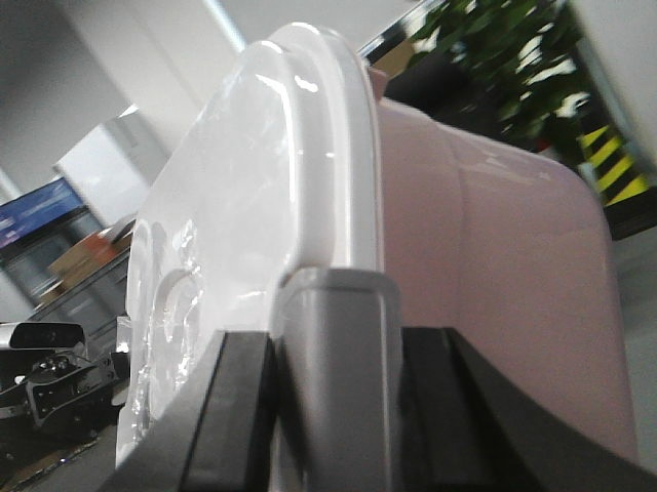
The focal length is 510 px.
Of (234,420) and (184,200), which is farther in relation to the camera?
(184,200)

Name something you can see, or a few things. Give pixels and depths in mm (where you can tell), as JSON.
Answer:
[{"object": "green plant", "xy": [493, 50]}, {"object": "grey latch", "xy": [335, 309], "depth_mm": 97}]

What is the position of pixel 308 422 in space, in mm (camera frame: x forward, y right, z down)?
(95, -3, 36)

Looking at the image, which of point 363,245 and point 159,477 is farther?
point 363,245

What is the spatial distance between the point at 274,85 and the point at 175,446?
109mm

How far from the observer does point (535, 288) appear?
194 mm

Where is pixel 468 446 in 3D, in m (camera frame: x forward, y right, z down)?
(0.079, 0.022, 0.033)

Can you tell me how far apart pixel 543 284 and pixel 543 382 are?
0.04 m

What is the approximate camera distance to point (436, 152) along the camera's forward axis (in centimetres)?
17.8

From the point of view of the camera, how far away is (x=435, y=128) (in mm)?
187

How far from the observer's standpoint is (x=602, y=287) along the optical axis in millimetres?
233

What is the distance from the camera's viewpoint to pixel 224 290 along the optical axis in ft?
0.58

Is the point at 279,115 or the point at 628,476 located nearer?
the point at 628,476

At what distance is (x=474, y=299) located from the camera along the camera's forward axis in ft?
0.58

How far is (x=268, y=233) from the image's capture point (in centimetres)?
13.1

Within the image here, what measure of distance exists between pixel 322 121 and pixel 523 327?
11.6 centimetres

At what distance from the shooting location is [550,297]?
7.85 inches

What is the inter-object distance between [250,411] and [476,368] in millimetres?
41
